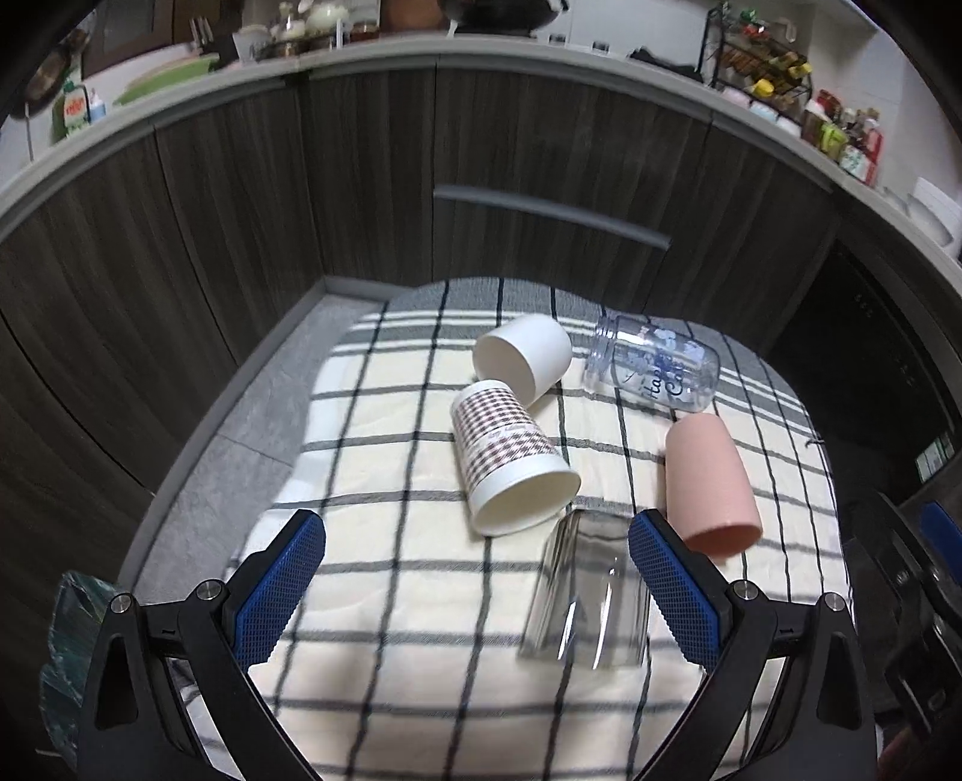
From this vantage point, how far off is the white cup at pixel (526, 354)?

The depth is 10.7 in.

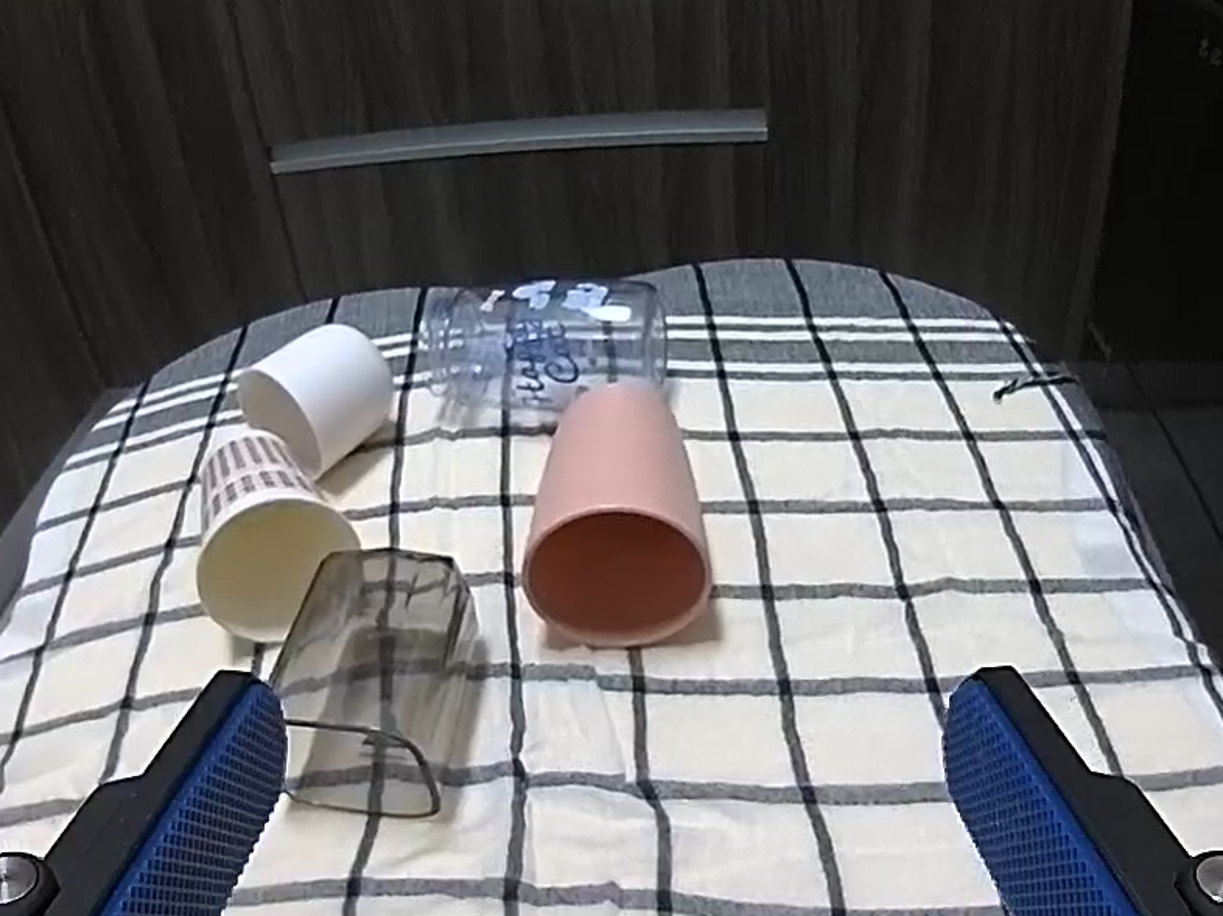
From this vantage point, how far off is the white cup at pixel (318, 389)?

The depth is 18.5 in.

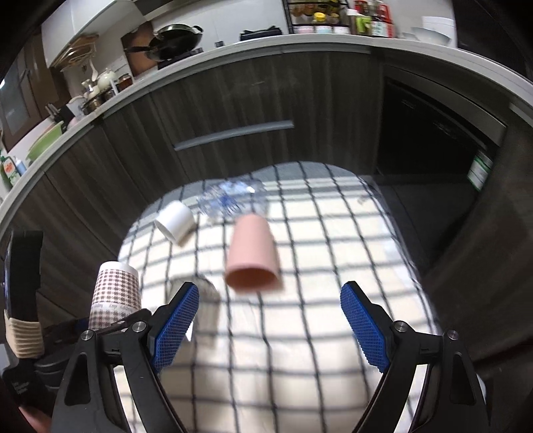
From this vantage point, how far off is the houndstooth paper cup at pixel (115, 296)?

The depth is 5.9 in.

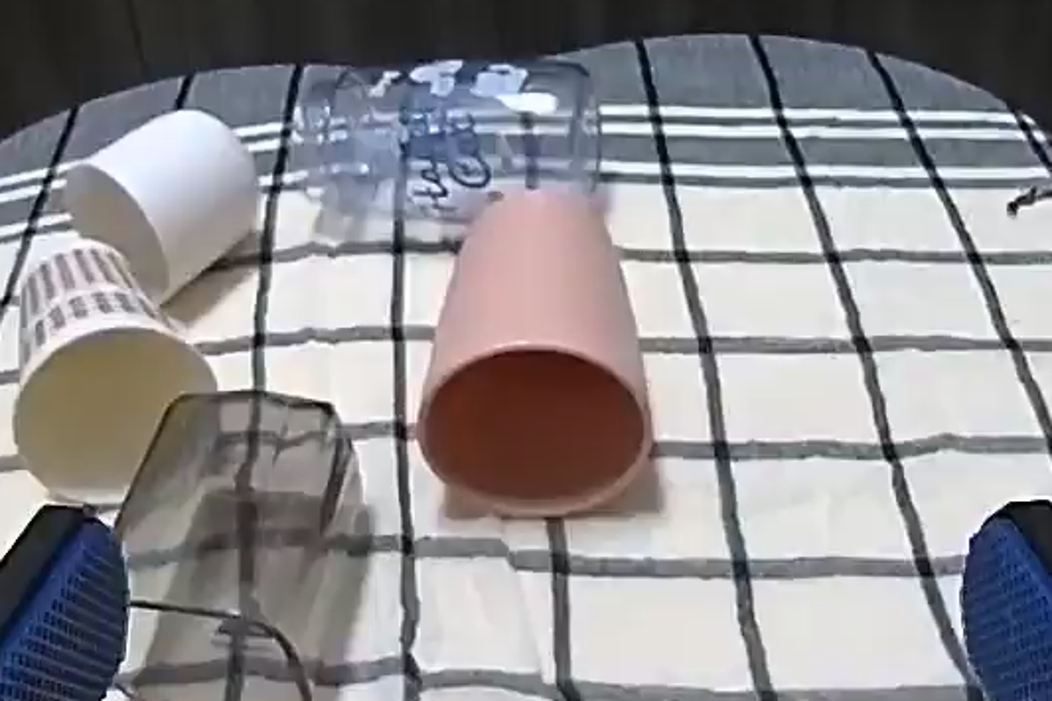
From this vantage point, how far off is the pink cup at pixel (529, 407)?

The depth is 16.2 in.

